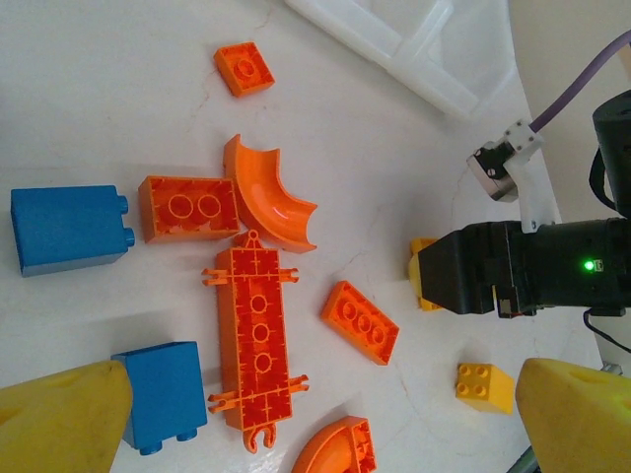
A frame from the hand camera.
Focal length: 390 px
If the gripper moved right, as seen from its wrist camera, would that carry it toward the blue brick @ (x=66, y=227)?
No.
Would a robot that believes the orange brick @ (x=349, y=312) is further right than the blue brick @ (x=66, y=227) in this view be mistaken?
No.
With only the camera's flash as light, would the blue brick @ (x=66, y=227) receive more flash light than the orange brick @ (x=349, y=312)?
Yes.
